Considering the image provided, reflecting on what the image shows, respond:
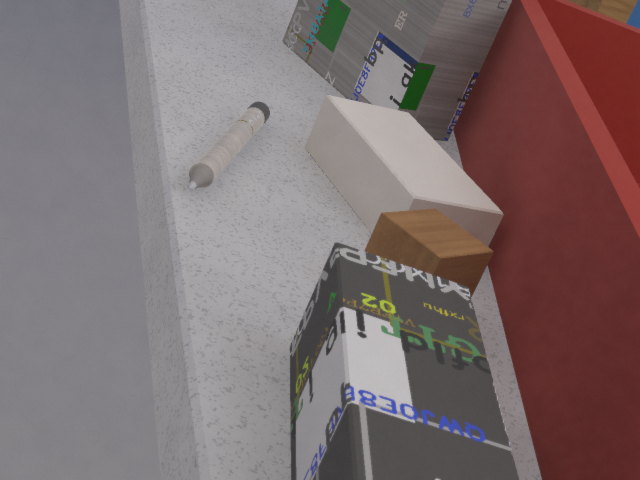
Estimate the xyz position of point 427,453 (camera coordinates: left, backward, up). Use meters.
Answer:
(-0.025, -0.326, -0.050)

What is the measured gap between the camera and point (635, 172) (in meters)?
0.72

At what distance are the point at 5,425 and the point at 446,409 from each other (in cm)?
126.3

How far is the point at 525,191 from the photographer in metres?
0.54

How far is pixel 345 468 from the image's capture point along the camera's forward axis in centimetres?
31.6

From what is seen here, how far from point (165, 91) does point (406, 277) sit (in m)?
0.21

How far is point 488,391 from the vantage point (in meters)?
0.37

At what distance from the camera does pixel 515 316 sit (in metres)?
0.50

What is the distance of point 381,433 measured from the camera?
0.33 m

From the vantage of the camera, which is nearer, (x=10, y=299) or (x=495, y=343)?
(x=495, y=343)

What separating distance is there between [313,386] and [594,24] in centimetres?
36.9

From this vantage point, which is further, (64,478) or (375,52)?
(64,478)

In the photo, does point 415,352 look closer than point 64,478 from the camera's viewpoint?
Yes

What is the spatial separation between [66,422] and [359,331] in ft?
4.17

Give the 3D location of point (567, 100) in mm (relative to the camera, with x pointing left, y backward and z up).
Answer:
(-93, -524, 53)

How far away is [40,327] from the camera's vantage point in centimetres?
174.7

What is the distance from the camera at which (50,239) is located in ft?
6.43
